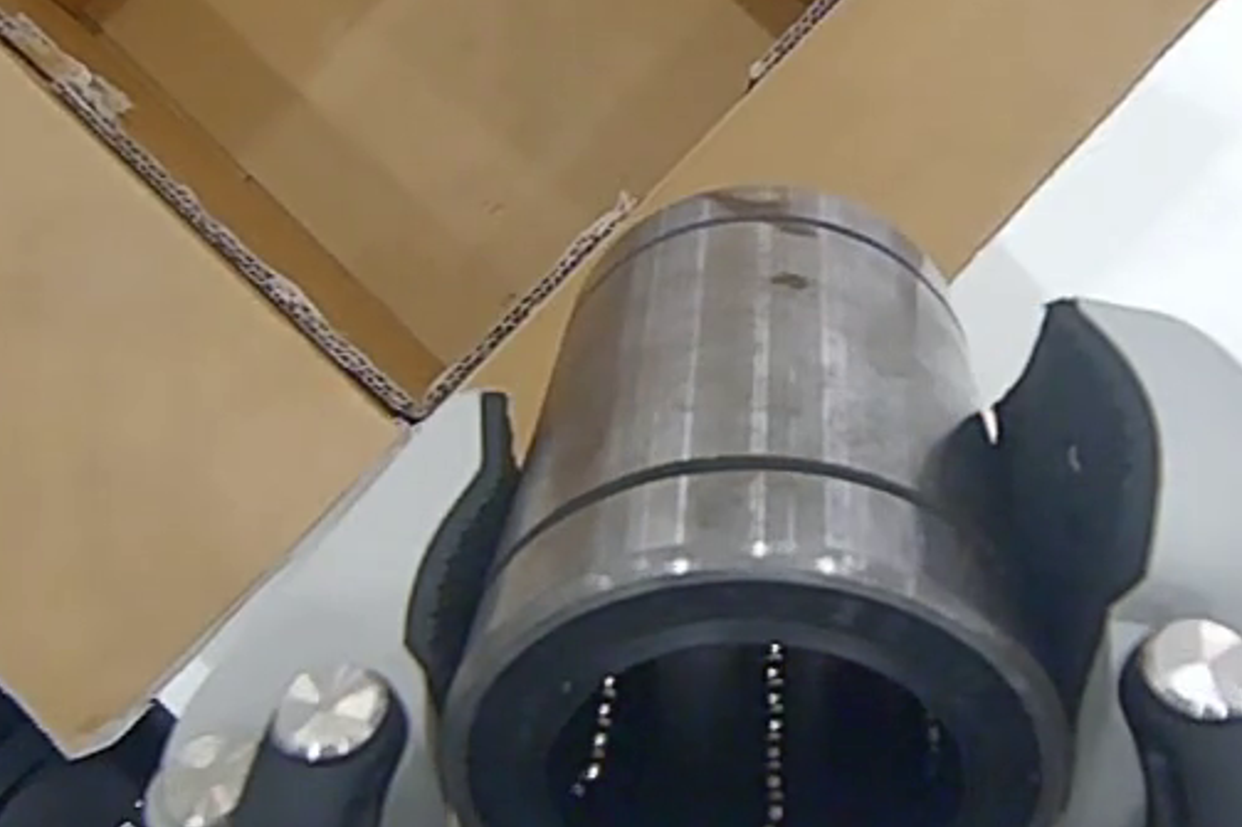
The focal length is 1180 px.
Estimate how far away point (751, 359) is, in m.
0.11
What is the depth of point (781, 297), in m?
0.12
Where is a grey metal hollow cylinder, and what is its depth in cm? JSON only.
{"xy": [746, 536], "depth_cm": 8.8}
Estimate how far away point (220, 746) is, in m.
0.09
